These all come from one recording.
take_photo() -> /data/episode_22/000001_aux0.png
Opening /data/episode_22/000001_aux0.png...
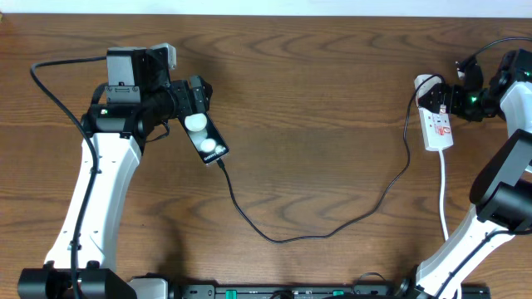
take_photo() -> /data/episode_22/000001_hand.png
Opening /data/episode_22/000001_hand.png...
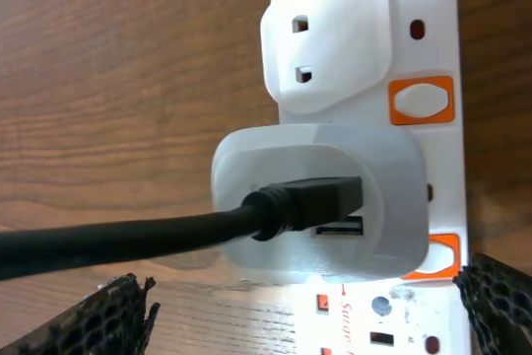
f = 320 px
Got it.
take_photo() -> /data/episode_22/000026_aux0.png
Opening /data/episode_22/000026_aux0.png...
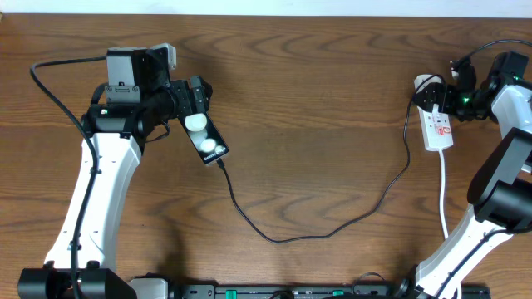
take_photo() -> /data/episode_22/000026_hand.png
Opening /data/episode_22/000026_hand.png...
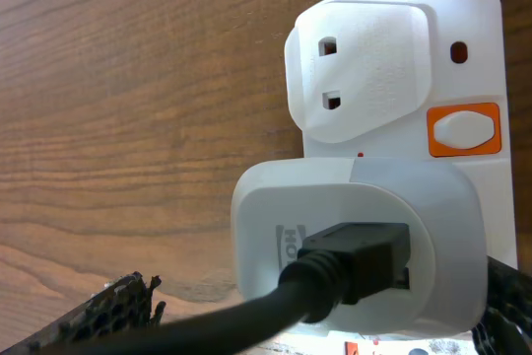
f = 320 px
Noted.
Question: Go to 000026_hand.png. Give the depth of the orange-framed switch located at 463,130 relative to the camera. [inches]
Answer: About 3.8 inches.

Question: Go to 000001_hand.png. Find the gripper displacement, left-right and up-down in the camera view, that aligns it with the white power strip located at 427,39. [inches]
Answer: 1.8 inches right / 2.7 inches up.

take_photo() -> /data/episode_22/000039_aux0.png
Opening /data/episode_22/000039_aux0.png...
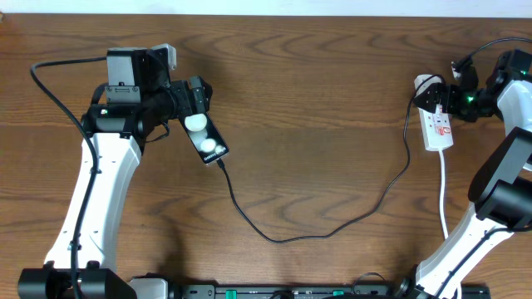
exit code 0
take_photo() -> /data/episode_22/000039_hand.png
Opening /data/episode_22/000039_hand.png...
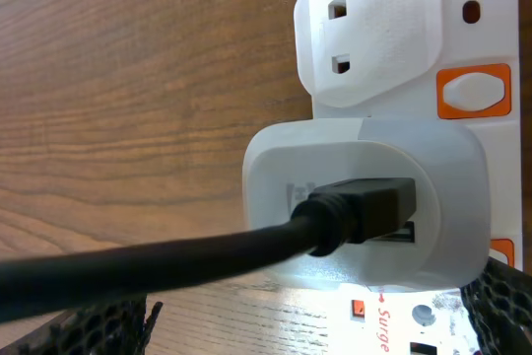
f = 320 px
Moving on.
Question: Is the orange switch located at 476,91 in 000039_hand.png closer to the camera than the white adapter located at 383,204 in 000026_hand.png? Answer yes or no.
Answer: No.

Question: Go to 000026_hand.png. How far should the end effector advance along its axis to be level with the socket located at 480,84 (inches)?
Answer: About 1.0 inches.

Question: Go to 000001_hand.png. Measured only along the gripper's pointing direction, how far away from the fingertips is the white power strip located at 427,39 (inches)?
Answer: About 1.7 inches.

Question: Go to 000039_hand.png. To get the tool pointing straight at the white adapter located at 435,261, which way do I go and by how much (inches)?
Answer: 1.3 inches right / 0.9 inches up.

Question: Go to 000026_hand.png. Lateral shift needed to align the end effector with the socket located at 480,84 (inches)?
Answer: 2.2 inches right.

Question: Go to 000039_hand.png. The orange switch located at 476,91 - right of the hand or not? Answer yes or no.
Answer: Yes.

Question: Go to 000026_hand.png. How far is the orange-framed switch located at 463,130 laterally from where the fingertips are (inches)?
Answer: 2.0 inches right.

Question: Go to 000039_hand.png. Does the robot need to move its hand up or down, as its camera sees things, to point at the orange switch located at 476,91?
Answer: Up.

